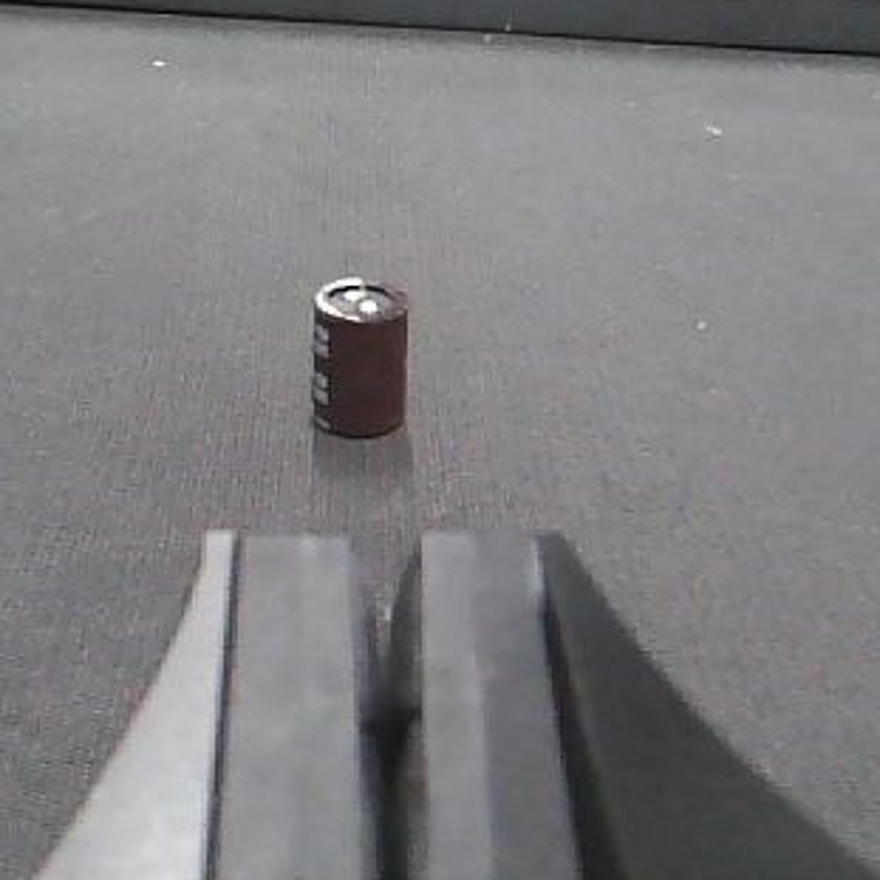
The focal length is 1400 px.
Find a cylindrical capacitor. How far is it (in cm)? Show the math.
Location: (363, 318)
Opposite edges: (362, 281), (362, 437)
Size in the image = 437 - 281 = 156 px
Real size ≈ 4.8 cm
Depth = focal length × real size / size in the image = 1400 × 4.8 / 156 = 43.1 cm
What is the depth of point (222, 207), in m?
0.599
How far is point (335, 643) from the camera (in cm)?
9.7
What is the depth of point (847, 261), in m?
0.586
